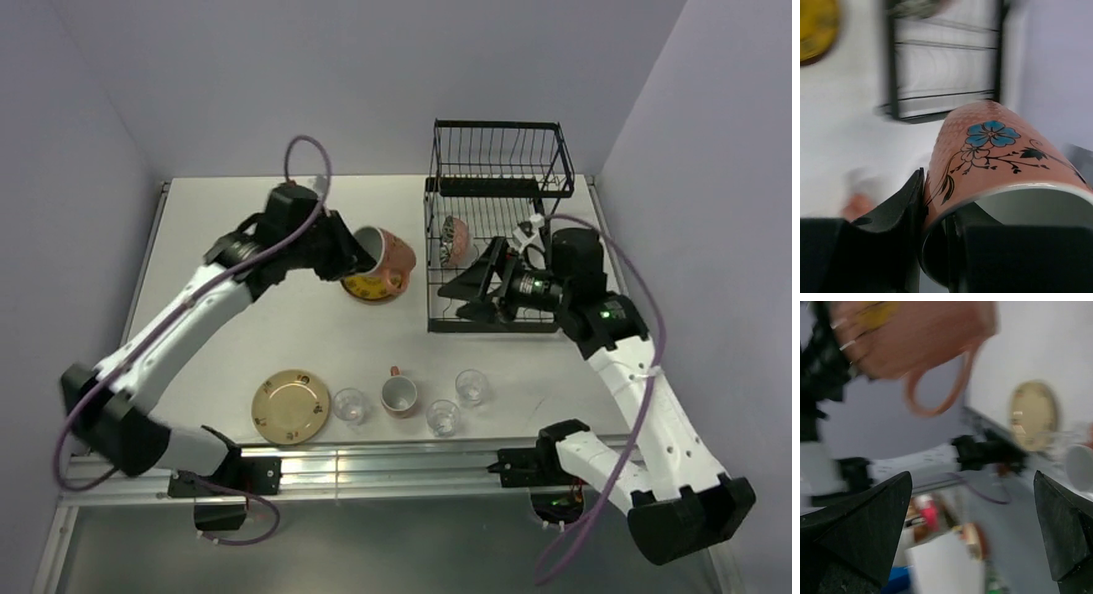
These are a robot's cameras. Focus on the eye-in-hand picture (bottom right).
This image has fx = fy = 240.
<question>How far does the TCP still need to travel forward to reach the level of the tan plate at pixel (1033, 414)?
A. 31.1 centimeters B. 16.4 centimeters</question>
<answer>A.</answer>
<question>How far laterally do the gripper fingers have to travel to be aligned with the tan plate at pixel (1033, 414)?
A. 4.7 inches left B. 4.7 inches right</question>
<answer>B.</answer>
